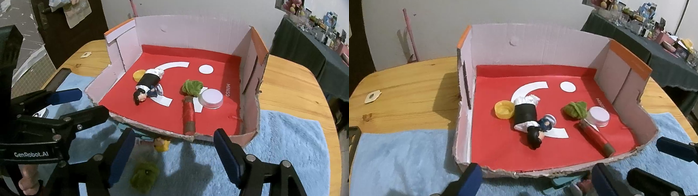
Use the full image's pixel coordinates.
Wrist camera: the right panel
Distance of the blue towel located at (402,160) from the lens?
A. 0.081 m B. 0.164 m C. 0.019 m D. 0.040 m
B. 0.164 m
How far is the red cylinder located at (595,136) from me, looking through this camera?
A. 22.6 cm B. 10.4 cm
A. 22.6 cm
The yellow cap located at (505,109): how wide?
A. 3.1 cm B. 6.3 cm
A. 3.1 cm
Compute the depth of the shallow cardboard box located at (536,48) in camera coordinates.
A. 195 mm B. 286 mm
B. 286 mm
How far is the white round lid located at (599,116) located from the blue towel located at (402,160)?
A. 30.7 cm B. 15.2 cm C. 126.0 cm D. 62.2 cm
A. 30.7 cm
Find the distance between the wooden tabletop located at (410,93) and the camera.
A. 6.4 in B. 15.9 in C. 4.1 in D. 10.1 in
D. 10.1 in
